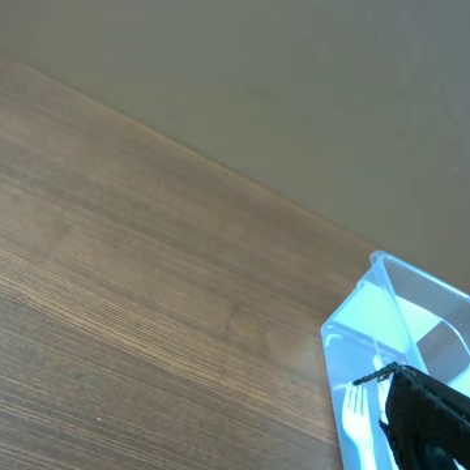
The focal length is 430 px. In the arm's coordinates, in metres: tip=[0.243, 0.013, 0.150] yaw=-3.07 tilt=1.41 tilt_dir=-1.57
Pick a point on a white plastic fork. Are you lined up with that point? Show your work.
White plastic fork: pixel (357, 405)
Where the gripper would land if lowered vertically: below the image
Gap right in the image ≈ 0.214 m
Gap up in the image ≈ 0.131 m
Image right, in the arm's axes = (cos(yaw), sin(yaw)) = (cos(-3.07), sin(-3.07)) = (-0.997, -0.072)
Image up, in the arm's axes = (-sin(yaw), cos(yaw)) = (0.072, -0.997)
Move = gap right × image right + gap up × image up = 0.214 × (-0.997, -0.072) + 0.131 × (0.072, -0.997) = (-0.204, -0.146) m
New position = tip + move = (0.243, 0.013) + (-0.204, -0.146) = (0.039, -0.133) m
Distance to move = √((-0.204)² + (-0.146)²) = 0.251 m
Lined up (within 0.02 m)? 0.251 ≥ 0.02, so no
